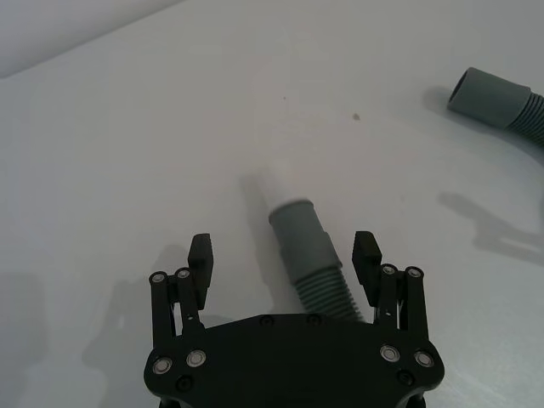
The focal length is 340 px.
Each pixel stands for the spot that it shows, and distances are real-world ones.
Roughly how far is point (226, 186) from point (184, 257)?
53 millimetres

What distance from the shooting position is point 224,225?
0.211 metres

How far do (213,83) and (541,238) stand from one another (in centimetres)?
24.6

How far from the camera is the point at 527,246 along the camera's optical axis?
0.205 m

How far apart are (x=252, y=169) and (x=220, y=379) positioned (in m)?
0.154

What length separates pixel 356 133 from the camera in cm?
23.0

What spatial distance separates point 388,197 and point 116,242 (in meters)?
0.170

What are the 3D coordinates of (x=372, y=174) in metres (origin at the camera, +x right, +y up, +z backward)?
(0.066, 0.020, -0.216)

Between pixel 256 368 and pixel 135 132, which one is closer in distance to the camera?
pixel 256 368

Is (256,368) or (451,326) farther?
(451,326)

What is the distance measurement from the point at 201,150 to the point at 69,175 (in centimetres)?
8.9

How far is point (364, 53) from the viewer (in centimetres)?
26.2

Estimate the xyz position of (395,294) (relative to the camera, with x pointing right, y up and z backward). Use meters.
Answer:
(0.051, -0.036, -0.136)

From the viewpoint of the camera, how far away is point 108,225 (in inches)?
8.14

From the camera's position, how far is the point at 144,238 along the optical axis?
206mm

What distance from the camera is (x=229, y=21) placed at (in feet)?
0.921

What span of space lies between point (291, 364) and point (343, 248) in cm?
11.3

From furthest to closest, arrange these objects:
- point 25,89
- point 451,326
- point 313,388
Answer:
point 25,89
point 451,326
point 313,388

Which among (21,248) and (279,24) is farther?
(279,24)

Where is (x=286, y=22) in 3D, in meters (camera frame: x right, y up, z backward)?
(0.012, 0.153, -0.278)

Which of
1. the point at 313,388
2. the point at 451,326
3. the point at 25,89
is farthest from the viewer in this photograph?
the point at 25,89

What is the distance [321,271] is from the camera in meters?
0.162

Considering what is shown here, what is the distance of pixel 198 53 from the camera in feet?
0.876
